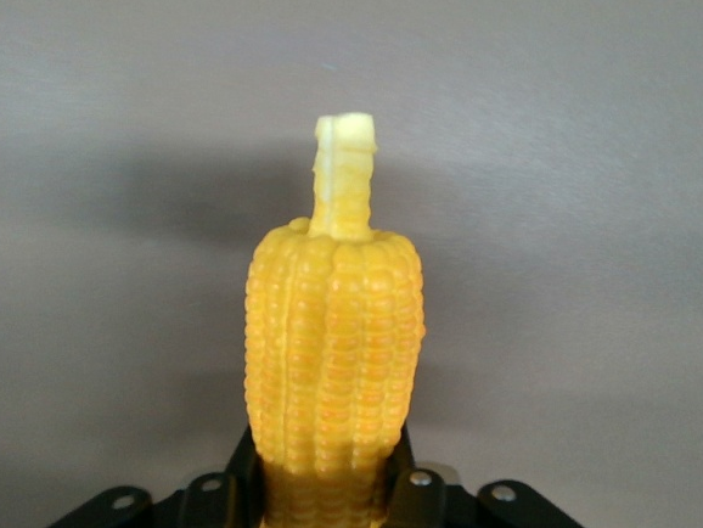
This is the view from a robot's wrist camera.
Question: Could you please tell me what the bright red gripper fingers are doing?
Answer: The fingers are black, not red; they're gripping the corn.

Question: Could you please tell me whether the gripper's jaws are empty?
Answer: No, they're holding something.

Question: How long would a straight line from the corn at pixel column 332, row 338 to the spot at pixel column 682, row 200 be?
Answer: 14.5 cm

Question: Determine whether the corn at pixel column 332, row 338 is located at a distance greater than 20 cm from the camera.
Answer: no

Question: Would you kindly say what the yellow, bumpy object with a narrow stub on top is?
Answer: A toy-like ear of corn.

